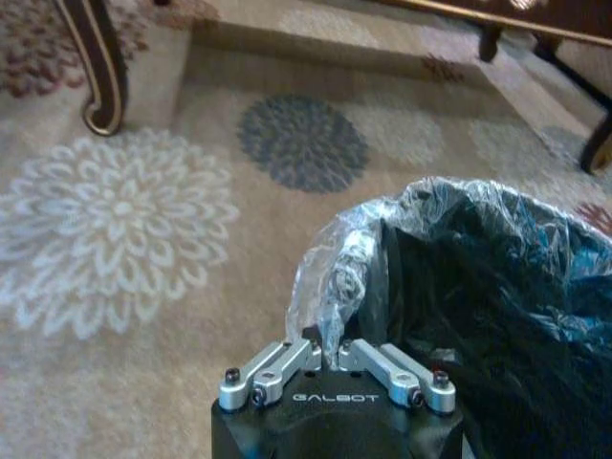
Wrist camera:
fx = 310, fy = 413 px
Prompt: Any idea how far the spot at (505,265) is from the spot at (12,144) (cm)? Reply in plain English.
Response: Roughly 88.5 cm.

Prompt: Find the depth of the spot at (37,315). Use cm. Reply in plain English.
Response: Close to 46.9 cm.

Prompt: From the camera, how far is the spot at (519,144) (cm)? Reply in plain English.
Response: About 107.1 cm.

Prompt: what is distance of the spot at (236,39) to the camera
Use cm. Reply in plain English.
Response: Close to 112.6 cm.

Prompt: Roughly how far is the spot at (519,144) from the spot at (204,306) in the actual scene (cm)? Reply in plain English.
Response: It's about 110.5 cm.

